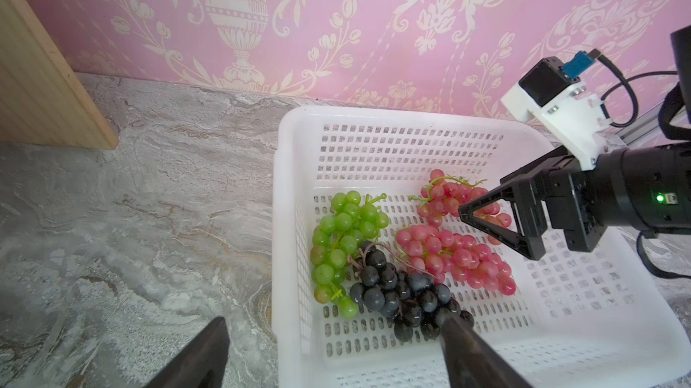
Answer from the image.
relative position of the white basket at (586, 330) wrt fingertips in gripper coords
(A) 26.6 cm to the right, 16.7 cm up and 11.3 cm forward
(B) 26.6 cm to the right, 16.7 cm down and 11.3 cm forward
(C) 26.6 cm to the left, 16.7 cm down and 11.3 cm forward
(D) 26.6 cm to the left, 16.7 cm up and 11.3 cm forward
B
